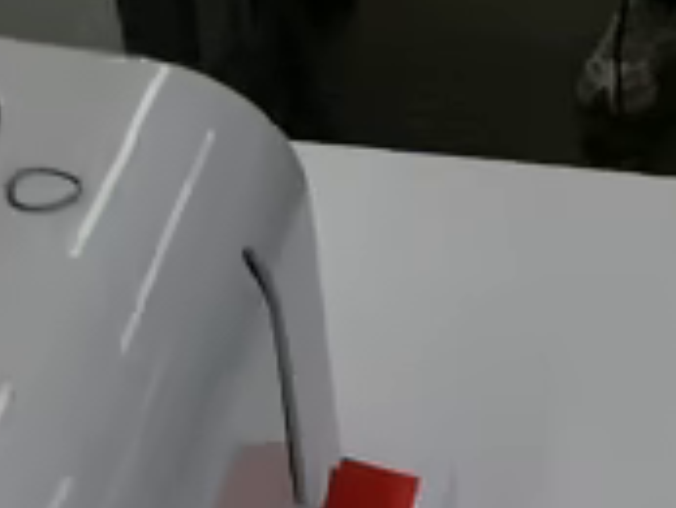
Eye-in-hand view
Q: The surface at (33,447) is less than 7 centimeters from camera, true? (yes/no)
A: No.
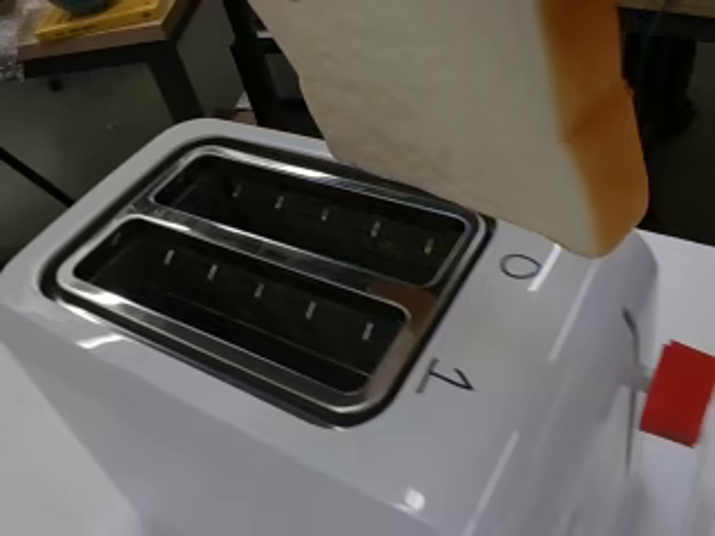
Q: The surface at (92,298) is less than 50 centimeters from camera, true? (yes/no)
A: Yes.
